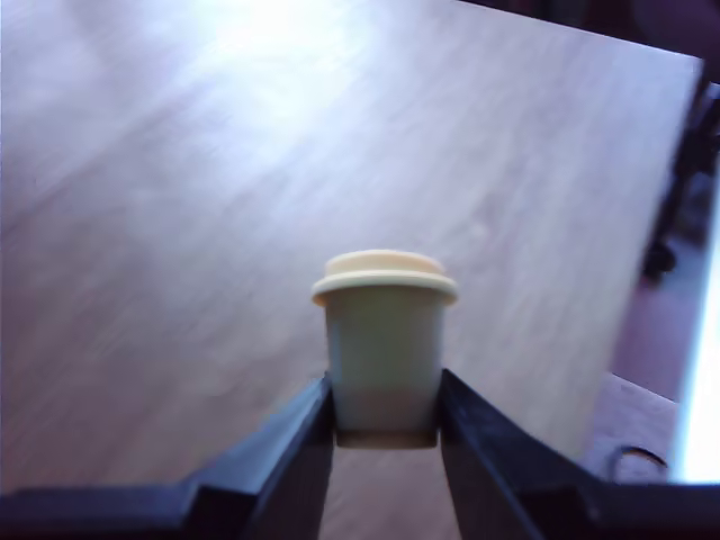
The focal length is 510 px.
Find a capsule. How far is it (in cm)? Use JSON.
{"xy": [385, 343], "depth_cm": 11.3}
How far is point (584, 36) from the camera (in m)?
0.449
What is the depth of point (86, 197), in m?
0.322
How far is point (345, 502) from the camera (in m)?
0.207
